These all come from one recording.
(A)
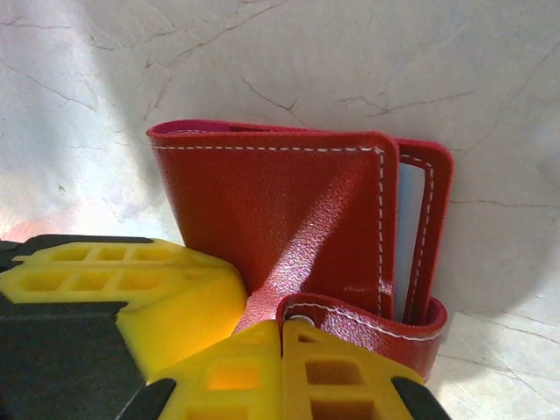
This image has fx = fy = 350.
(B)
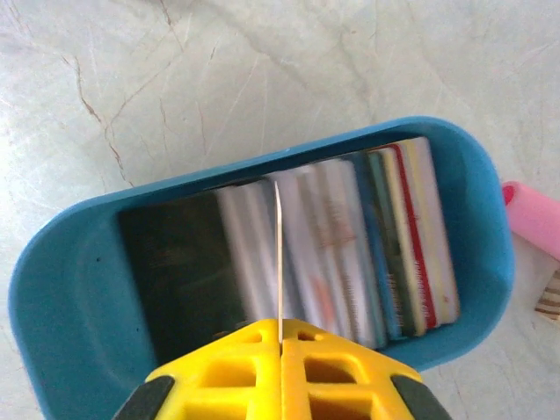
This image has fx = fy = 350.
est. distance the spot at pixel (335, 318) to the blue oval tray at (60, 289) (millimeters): 113
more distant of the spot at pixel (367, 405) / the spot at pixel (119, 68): spot at pixel (119, 68)
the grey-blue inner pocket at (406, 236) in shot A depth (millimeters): 79
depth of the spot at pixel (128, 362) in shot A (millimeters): 82
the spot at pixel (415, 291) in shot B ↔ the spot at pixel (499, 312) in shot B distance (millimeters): 34
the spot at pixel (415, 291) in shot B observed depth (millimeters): 151
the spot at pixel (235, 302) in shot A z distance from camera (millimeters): 105
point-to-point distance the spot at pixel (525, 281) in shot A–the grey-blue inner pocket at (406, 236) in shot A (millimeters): 29
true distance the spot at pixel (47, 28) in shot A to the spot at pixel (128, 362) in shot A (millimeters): 118
